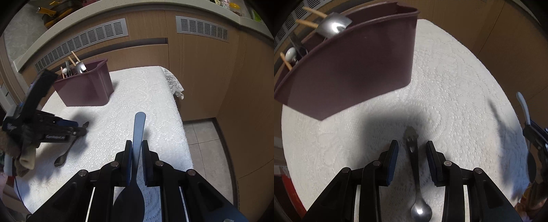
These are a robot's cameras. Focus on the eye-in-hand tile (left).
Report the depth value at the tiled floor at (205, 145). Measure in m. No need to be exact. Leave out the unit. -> 0.63
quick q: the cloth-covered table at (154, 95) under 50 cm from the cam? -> Yes
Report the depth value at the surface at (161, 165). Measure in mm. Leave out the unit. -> 75
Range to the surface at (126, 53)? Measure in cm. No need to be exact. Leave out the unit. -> 38
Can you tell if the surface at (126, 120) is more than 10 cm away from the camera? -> Yes
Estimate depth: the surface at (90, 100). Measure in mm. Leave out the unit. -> 268
